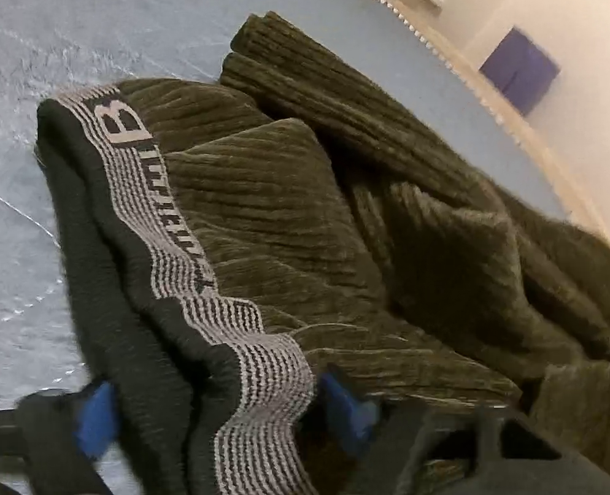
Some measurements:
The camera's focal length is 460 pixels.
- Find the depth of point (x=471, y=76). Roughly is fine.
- 1.13 m.
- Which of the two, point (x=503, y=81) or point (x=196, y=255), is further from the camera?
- Point (x=503, y=81).
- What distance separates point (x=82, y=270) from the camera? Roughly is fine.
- 0.16 m.
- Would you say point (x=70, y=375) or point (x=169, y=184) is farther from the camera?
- Point (x=169, y=184).
